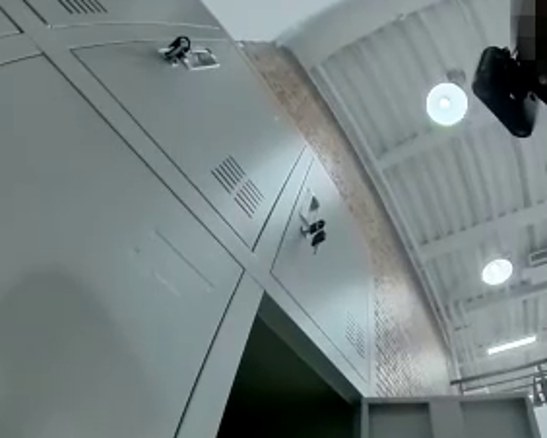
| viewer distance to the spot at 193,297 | 21.5 centimeters. |
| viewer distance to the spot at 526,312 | 406.9 centimeters. |
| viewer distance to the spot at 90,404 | 11.8 centimeters. |
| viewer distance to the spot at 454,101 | 328.3 centimeters. |
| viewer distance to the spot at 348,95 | 386.6 centimeters. |
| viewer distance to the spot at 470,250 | 407.4 centimeters. |
